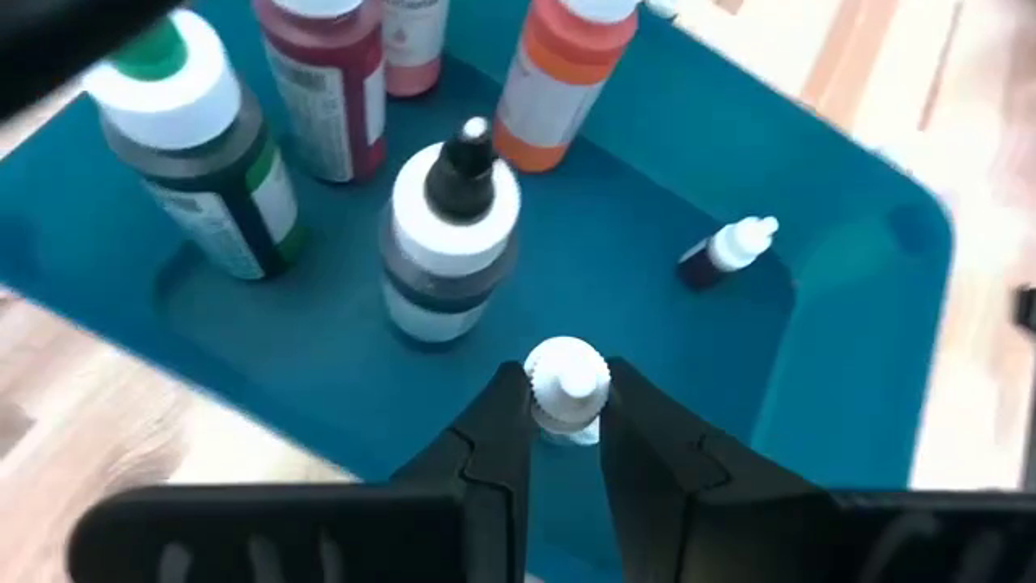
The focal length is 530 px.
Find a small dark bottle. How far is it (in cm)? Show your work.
Position in the image: (724, 253)
Edges: (683, 280), (776, 220)
Size in the image = sqrt((776 - 683)^2 + (280 - 220)^2) = 111 px
Real size: about 4.8 cm
Depth = focal length * real size / size in the image = 530 * 4.8 / 111 = 22.9 cm
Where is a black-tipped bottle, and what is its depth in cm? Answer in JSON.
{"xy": [447, 242], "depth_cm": 12.2}
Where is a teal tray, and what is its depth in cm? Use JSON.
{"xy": [789, 353], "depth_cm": 24.0}
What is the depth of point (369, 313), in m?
0.202
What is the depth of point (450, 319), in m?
0.162
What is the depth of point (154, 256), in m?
0.179
